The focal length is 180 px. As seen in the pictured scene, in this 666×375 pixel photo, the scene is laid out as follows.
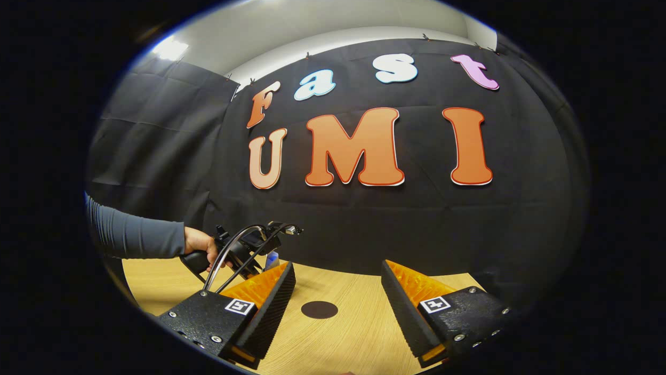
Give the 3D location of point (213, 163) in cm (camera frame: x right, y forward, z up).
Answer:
(-80.9, 94.8, 18.9)

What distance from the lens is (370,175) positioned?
549mm

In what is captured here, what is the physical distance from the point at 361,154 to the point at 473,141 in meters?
0.391

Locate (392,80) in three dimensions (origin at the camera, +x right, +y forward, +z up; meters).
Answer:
(0.231, 0.519, 0.477)

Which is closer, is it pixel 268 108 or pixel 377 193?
pixel 377 193

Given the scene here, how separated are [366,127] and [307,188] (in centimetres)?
33.7

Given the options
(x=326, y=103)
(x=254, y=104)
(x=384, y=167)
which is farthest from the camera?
(x=254, y=104)

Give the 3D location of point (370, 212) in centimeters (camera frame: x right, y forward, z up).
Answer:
(12.2, 55.1, -9.1)

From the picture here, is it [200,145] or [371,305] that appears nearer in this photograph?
[371,305]

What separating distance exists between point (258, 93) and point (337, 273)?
1.241 m

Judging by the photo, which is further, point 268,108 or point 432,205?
point 268,108

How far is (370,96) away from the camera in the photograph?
0.560 m

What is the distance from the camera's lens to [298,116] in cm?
71.1

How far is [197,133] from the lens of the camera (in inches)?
32.16

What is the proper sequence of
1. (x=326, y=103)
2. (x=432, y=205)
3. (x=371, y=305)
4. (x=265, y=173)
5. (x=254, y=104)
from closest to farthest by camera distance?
(x=371, y=305)
(x=432, y=205)
(x=326, y=103)
(x=265, y=173)
(x=254, y=104)

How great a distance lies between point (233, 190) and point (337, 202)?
2.166 ft

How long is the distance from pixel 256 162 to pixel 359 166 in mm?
549

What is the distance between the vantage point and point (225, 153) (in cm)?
92.6

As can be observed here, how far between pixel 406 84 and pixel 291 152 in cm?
57.3

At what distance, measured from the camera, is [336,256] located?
0.605m

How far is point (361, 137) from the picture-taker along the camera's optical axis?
564 millimetres

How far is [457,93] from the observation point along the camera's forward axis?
1.313 feet

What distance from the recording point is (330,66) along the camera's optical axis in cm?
66.1
